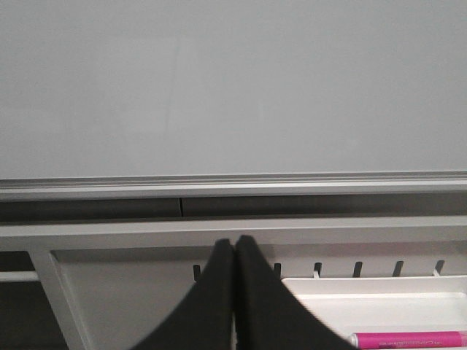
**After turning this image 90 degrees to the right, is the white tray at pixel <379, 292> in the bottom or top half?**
bottom

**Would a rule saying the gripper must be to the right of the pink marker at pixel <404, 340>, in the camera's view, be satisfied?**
no

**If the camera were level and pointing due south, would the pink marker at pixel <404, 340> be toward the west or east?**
west

